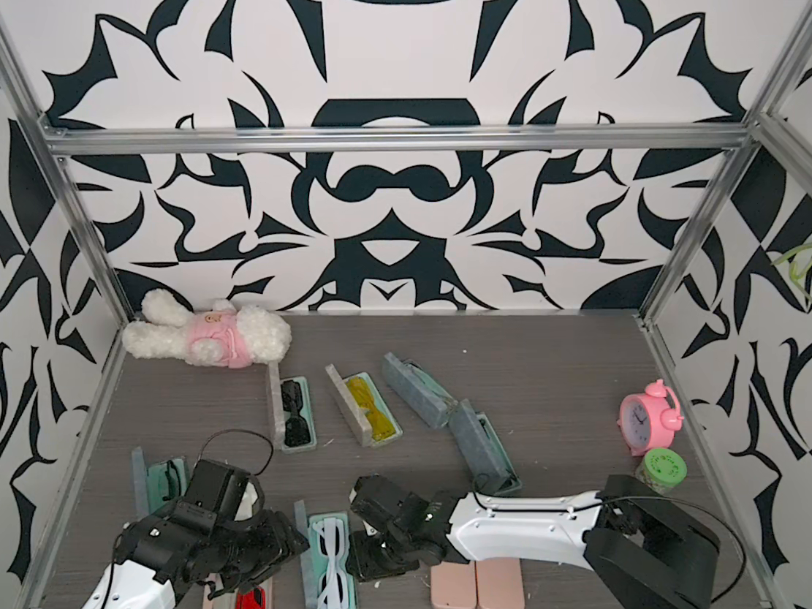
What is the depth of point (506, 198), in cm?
106.2
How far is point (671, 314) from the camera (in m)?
1.22
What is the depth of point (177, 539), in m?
0.56
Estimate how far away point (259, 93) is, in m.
0.90
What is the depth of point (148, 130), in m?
0.95
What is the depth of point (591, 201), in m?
1.06
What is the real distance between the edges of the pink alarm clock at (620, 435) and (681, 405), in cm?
12.4
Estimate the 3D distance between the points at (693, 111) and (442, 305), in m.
0.58
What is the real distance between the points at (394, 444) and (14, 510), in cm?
64.1
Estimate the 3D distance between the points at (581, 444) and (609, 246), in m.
0.42
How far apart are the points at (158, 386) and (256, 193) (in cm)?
41.6
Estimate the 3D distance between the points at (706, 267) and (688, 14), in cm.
46.1
